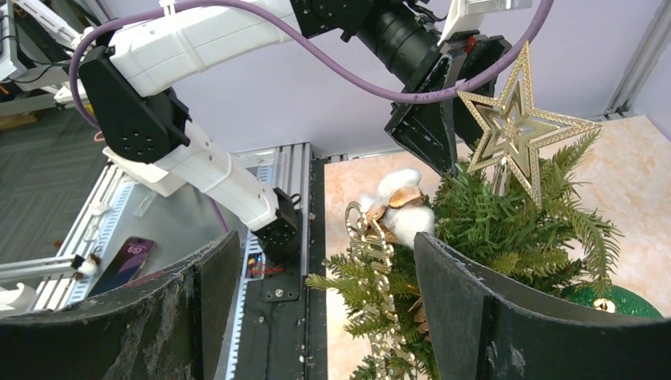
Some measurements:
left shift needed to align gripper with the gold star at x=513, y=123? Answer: No
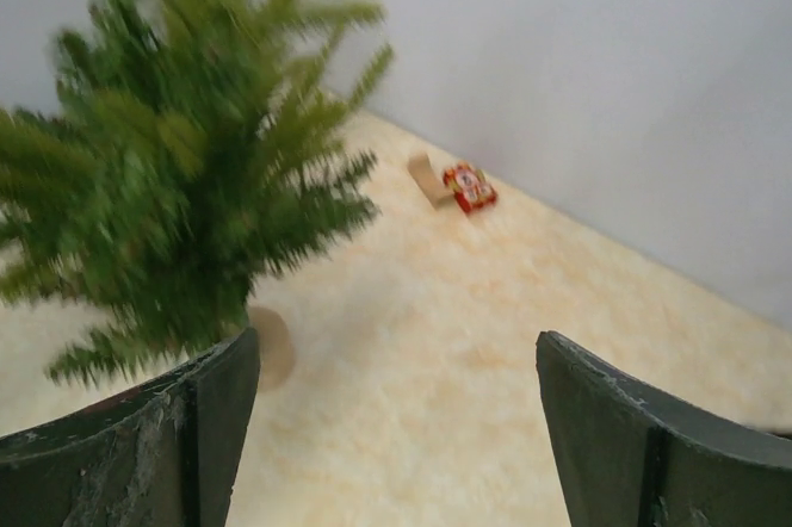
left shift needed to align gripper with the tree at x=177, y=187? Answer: Yes
